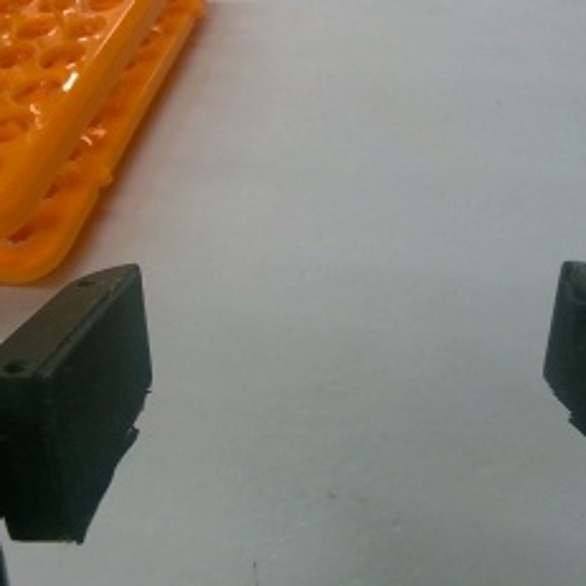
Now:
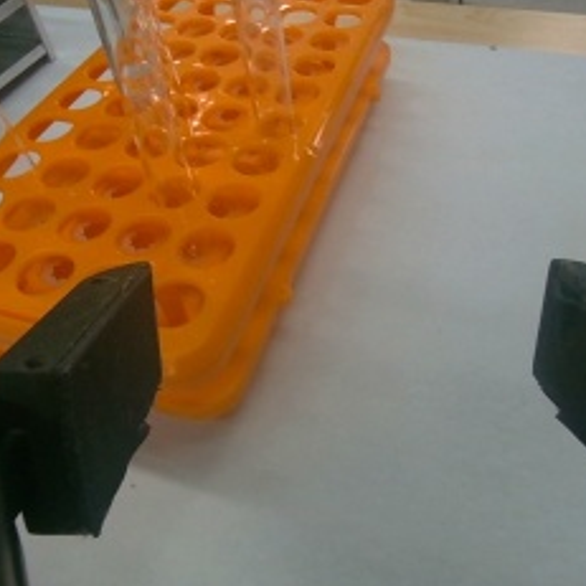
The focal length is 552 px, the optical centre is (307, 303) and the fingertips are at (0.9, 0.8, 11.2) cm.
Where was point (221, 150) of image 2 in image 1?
[31, 55]
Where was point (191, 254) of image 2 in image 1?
out of view
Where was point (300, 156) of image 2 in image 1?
[101, 48]
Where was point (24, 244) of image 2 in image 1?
out of view
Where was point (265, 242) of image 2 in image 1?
[65, 115]
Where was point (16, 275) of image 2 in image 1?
out of view
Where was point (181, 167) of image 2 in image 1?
out of view
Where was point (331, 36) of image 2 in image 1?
out of view
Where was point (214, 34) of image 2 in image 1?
out of view
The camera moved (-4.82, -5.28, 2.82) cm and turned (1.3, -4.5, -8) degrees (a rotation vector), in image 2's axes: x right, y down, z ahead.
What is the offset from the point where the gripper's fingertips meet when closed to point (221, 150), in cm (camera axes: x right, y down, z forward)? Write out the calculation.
Same point in image 1: (31, 55)
Lens distortion: small
With the camera's turn undone = (31, 55) rotated by (-1.3, 4.5, 8) degrees = (120, 46)
Shift in y = 46 - 150 = -104 px
Pixels from centre = 46 - 303 = -257 px
Depth = (focal length * move down - pixels from centre * move ahead) / shift = (552 * (-5.28) - (-257) * 2.82) / (-104) = (-2914.56 - (-724.74)) / (-104) = -2189.82 / (-104) = 21.1 cm
Right of the camera = (x - centre x) * depth / focal length = (221 - 307) * 21.1 / 552 = -3.3 cm
Down from the camera = (y - centre y) * depth / focal length = (150 - 303) * 21.1 / 552 = -5.8 cm
From the fingertips = (right, down, depth) - fingertips = (-3.3, -5.8, 21.1) - (0.9, 0.8, 11.2) = (-4.2, -6.6, 9.9) cm
If I closed now, would that point be between the fingertips? no
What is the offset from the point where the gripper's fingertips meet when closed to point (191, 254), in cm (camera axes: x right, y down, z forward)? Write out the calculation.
Same point in image 1: out of view, so can't triangulate
Estimated depth ≈ 17.6 cm
Right of the camera = (x - centre x) * depth / focal length = (191 - 307) * 17.6 / 552 = -3.7 cm
Down from the camera = (y - centre y) * depth / focal length = (254 - 303) * 17.6 / 552 = -1.6 cm
From the fingertips = (right, down, depth) - fingertips = (-3.7, -1.6, 17.6) - (0.9, 0.8, 11.2) = (-4.6, -2.4, 6.4) cm
If I closed now, would that point be between the fingertips? no
